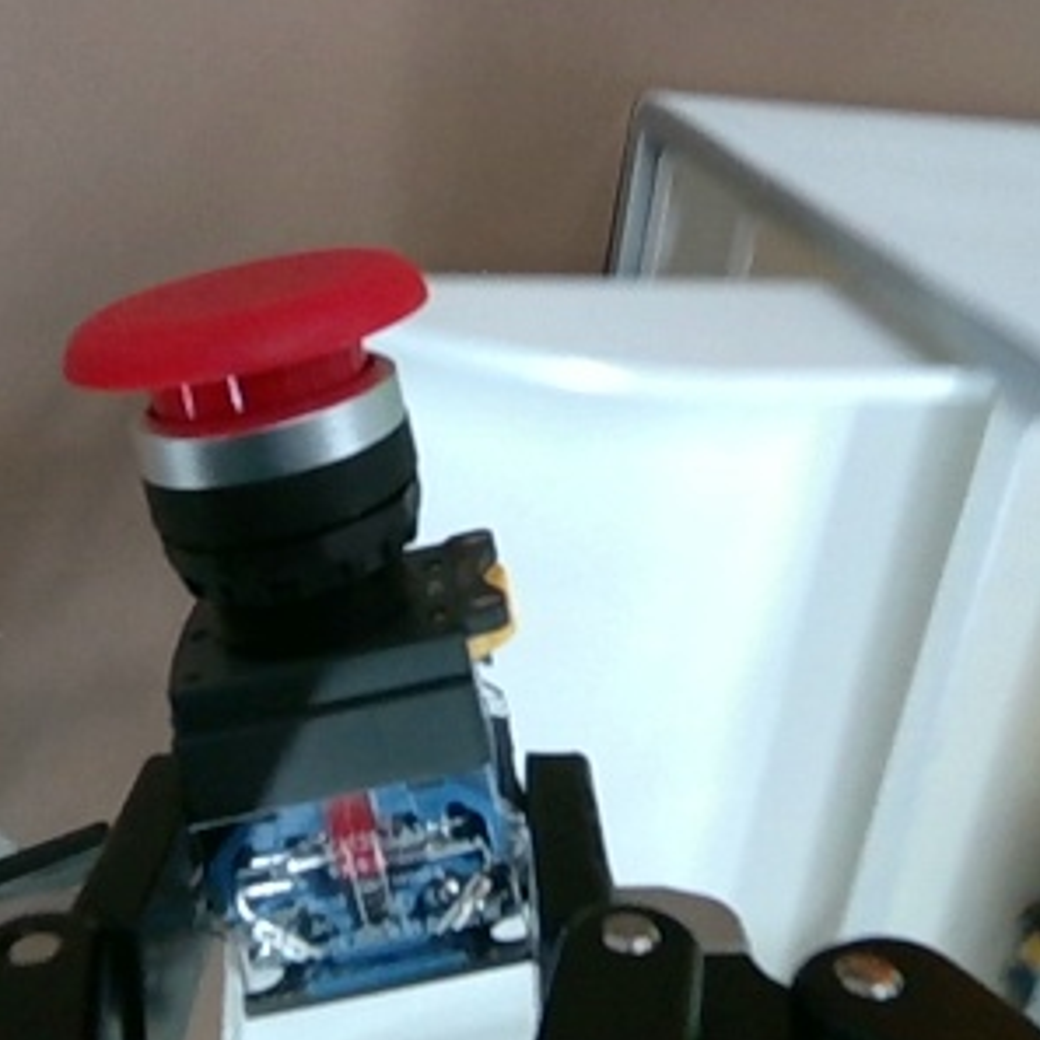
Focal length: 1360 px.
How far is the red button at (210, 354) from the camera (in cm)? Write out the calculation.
Actual size ≈ 3.7 cm
Edge pixels: (80, 382), (416, 311)
Size in pixels = √((416 - 80)² + (382 - 311)²) = 343 px
Depth = focal length · actual size / size in pixels = 1360 · 3.7 / 343 = 14.7 cm
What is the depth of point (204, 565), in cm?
14.7
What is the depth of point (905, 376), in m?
0.27
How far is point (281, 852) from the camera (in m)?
0.15
